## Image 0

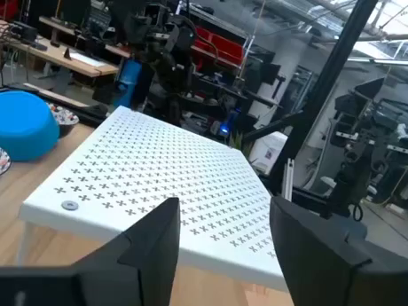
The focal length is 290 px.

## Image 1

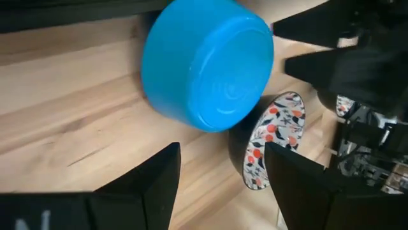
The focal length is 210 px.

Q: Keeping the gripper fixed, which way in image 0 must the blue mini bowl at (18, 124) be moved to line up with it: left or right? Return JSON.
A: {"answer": "right"}
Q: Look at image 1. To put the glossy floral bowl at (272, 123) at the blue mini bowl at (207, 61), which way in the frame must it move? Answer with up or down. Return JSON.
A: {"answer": "up"}
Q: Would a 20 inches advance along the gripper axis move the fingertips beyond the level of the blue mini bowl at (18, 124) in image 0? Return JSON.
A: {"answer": true}
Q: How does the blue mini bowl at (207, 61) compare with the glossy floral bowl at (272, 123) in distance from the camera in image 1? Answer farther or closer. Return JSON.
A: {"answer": "closer"}
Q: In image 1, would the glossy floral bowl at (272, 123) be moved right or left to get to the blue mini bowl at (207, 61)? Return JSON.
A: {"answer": "left"}
